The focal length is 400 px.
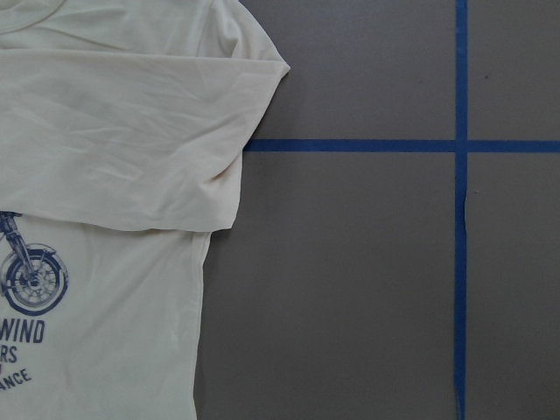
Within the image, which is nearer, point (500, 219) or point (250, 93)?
point (250, 93)

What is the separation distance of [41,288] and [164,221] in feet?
0.360

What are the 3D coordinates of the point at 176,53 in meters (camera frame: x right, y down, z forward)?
(-0.083, -0.122, 0.319)

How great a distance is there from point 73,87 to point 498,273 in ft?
1.214

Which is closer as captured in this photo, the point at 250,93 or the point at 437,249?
the point at 250,93

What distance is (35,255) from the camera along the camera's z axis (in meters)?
0.313

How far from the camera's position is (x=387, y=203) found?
0.327 m

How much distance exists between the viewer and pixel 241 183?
1.056ft

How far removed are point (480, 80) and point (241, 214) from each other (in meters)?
0.224

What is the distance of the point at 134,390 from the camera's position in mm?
314

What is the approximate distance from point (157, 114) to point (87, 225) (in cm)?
10.2

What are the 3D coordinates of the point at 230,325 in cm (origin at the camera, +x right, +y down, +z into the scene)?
(-4.0, 9.2, 32.0)

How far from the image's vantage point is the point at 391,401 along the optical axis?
0.325m

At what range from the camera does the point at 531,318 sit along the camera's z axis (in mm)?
331

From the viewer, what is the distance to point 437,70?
0.331 metres

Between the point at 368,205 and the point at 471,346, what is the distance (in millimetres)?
143

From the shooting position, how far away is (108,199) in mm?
311

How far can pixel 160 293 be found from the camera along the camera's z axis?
0.316 meters

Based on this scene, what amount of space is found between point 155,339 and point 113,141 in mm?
158

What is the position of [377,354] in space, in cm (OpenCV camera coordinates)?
(7.7, 11.8, 32.5)
